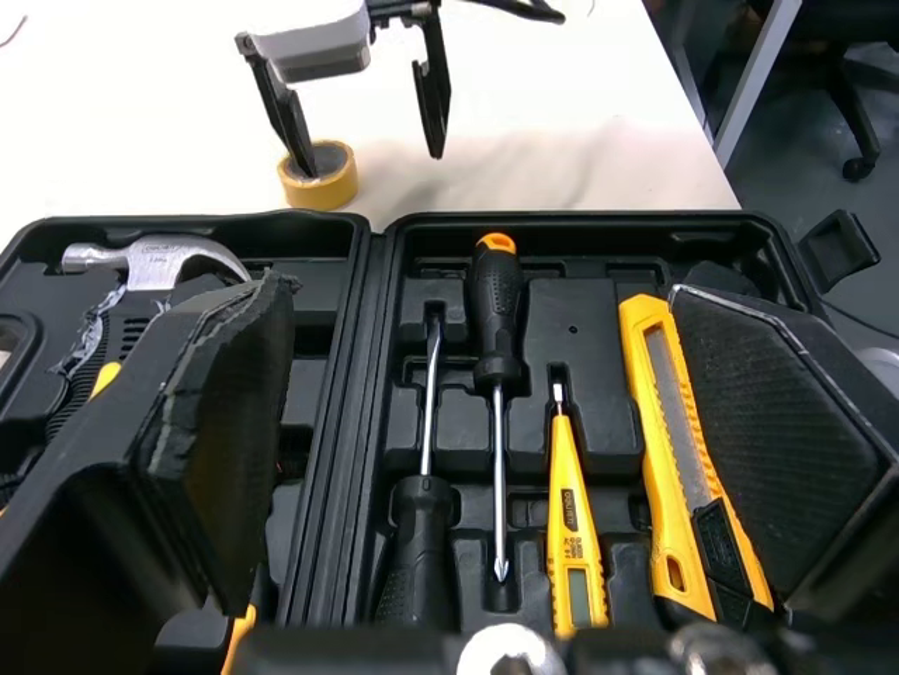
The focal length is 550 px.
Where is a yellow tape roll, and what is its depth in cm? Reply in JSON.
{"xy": [332, 190], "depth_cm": 33.9}
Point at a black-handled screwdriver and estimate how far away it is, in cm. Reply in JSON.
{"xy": [495, 274], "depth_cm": 26.6}
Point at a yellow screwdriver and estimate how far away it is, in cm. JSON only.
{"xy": [572, 544], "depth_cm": 19.3}
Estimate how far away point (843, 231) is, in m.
0.240
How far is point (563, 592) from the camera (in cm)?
18.2
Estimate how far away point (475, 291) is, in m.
0.265
